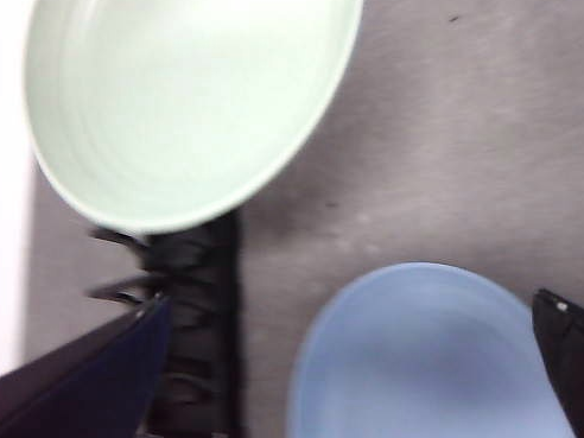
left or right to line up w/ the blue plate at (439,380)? right
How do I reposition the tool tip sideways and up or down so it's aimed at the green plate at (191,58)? left by 9.3 cm, then up by 4.0 cm
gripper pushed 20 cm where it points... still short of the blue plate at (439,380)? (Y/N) N
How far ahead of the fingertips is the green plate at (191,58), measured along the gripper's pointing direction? about 20.4 cm
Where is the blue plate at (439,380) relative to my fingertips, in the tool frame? right by 5.3 cm, then down by 14.7 cm, then forward by 15.7 cm
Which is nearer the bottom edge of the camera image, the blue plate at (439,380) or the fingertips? the blue plate at (439,380)
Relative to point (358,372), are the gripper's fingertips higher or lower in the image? higher
